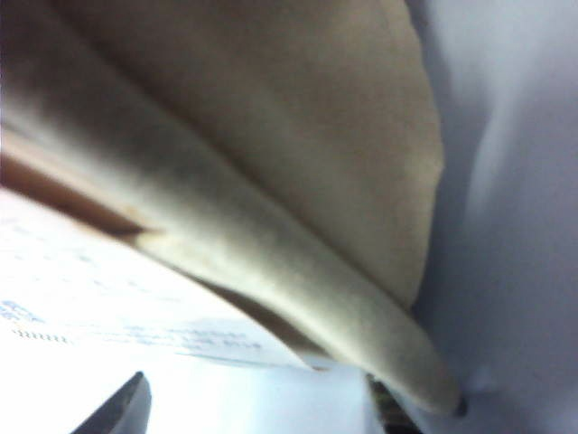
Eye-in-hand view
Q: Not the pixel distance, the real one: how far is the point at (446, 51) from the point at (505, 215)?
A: 4.9 centimeters.
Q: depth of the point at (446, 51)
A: 11.7 centimeters.
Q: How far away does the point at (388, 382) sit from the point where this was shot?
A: 9.5 centimeters.
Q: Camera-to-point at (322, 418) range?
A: 13.2 centimeters.
